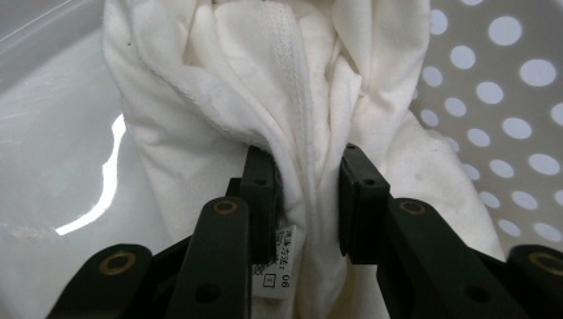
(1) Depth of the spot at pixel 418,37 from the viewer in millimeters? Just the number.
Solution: 87
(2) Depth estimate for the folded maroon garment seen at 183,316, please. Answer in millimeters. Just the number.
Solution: Can't see any folded maroon garment.
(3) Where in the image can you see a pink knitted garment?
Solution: Not in view.
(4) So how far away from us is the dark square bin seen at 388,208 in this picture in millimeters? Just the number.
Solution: Not in view.
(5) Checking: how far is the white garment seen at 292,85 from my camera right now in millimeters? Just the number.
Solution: 97
